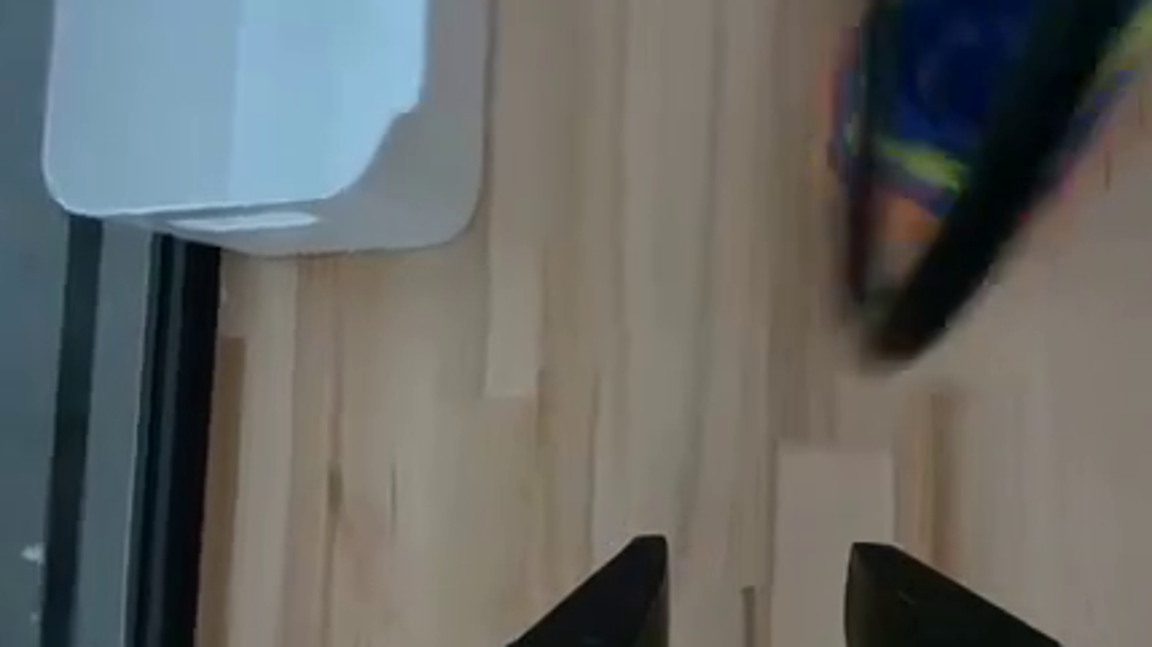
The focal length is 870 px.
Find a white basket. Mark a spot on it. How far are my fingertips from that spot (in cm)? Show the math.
Where the fingertips would meet: pixel (774, 584), depth ≈ 11.0 cm
White basket: pixel (267, 124), depth ≈ 37.9 cm
Ahead = object depth − fingertip depth = 37.9 − 11.0 = 26.9 cm
Right of the fingertips ≈ -19.7 cm
Down from the fingertips ≈ -15.4 cm
Distance = √(ahead² + right² + down²) = √(26.9² + (-19.7)² + (-15.4)²) = 36.7 cm
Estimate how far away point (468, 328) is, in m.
0.35
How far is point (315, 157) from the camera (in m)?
0.37
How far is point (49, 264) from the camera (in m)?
0.40
